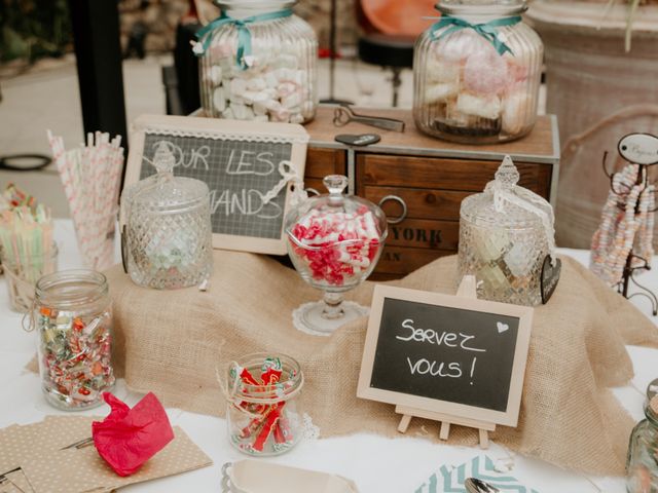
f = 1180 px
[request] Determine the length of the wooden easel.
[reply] 0.19 meters.
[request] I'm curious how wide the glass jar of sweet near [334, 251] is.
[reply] 0.11 meters.
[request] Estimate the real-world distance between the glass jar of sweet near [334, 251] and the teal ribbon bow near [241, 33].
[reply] 0.35 meters.
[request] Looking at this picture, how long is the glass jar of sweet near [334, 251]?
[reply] 0.19 meters.
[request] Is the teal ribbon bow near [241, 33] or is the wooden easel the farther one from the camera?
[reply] The teal ribbon bow.
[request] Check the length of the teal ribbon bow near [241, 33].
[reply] 0.14 meters.
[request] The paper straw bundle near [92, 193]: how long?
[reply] 0.19 meters.
